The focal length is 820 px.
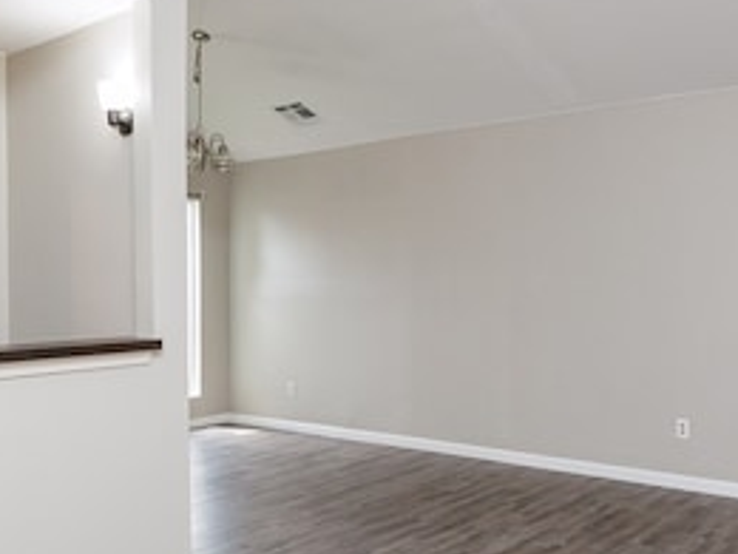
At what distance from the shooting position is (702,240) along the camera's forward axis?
5144 mm

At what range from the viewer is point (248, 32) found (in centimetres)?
530

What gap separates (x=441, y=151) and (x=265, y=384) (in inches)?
108

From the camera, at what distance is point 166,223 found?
10.4ft

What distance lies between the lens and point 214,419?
7.59 metres

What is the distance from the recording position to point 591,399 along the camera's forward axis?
5.57 metres

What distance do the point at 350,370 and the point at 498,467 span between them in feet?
5.31

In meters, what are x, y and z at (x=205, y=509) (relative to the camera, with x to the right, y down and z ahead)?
(-0.96, 1.36, 4.73)

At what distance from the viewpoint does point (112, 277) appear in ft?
11.3

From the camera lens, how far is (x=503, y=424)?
236 inches

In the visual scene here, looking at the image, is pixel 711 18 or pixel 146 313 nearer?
pixel 146 313

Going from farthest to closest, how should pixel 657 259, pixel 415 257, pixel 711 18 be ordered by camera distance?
pixel 415 257 > pixel 657 259 > pixel 711 18

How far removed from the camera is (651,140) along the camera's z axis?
5320 millimetres

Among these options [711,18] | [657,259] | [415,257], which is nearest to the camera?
[711,18]

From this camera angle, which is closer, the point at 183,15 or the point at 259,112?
the point at 183,15

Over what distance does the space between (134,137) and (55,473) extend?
130 centimetres

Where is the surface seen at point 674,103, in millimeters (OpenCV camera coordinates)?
(1903, -1079, 5225)

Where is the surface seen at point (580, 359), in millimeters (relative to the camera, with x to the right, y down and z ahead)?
(1430, 565, 5618)

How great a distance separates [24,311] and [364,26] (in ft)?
8.44

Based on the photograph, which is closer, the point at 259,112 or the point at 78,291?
the point at 78,291

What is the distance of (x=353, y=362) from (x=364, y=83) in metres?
2.33

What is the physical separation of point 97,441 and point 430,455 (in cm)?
368

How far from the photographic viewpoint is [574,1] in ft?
14.6
